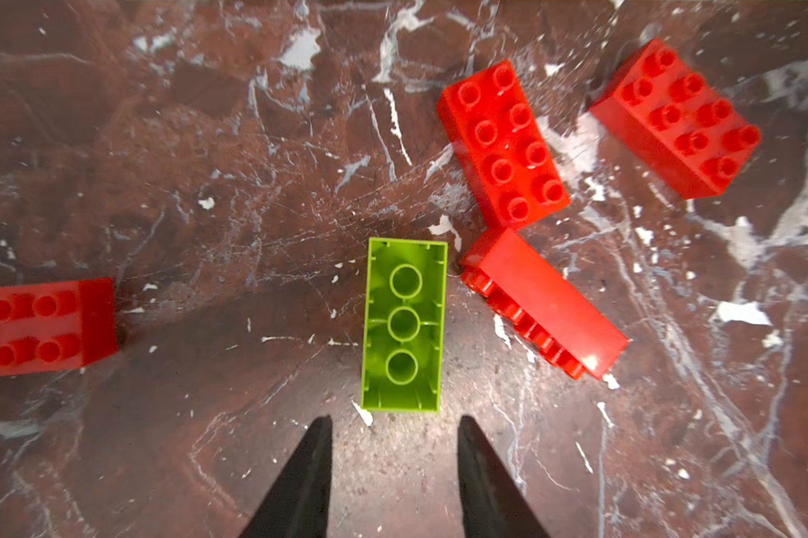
- estimated width of the green brick at (404,307): 32 mm
- depth to the green brick at (404,307): 142 mm
